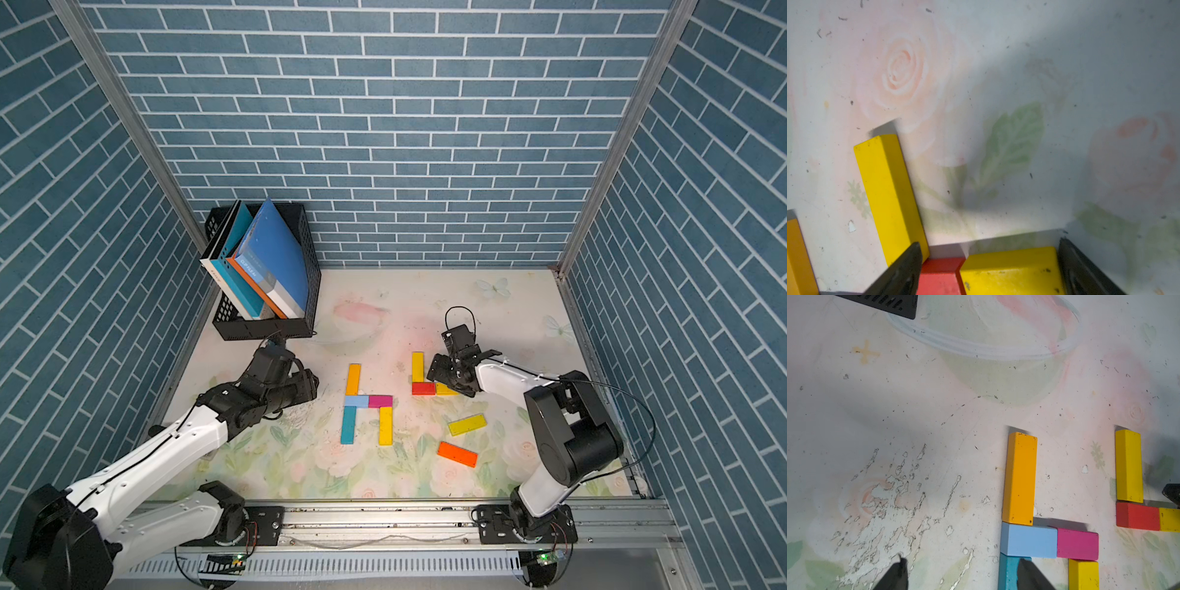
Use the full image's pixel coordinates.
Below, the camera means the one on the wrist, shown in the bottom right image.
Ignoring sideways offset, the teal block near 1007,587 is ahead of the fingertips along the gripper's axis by 52 mm.
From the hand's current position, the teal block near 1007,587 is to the right.
